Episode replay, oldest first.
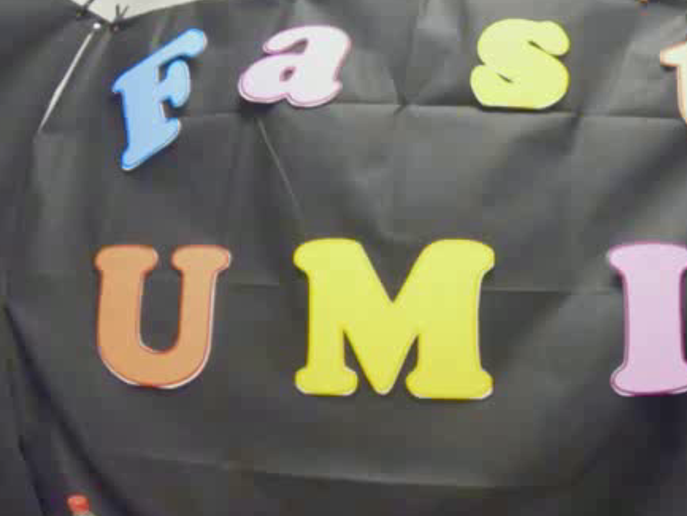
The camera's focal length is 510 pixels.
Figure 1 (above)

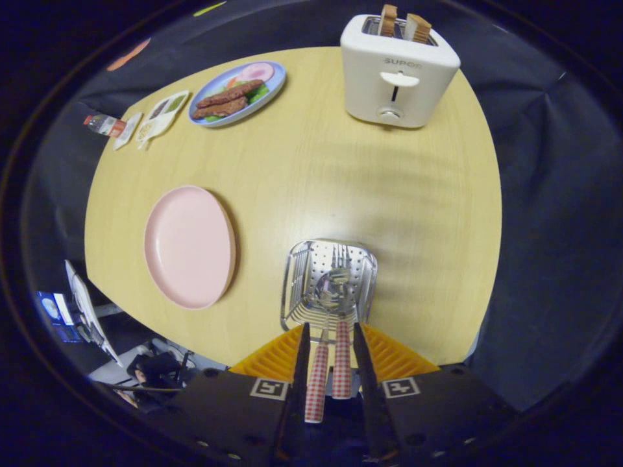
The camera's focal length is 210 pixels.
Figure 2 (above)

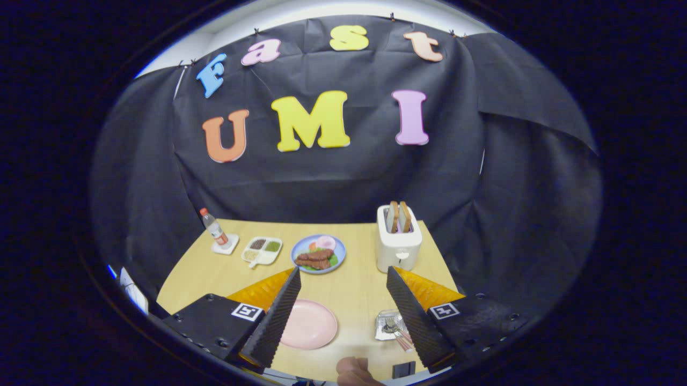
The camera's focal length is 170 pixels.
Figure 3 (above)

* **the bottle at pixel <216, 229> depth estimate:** 56 cm
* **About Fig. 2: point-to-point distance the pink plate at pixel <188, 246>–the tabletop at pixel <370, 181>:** 31 cm
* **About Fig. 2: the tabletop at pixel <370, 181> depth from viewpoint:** 27 cm
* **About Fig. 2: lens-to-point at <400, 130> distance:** 26 cm
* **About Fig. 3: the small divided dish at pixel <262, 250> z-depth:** 61 cm
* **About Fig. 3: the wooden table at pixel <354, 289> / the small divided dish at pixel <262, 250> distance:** 40 cm
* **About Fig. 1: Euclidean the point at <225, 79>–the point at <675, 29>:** 100 cm
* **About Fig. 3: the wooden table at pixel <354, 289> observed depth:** 47 cm
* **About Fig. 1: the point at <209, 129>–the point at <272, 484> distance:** 81 cm
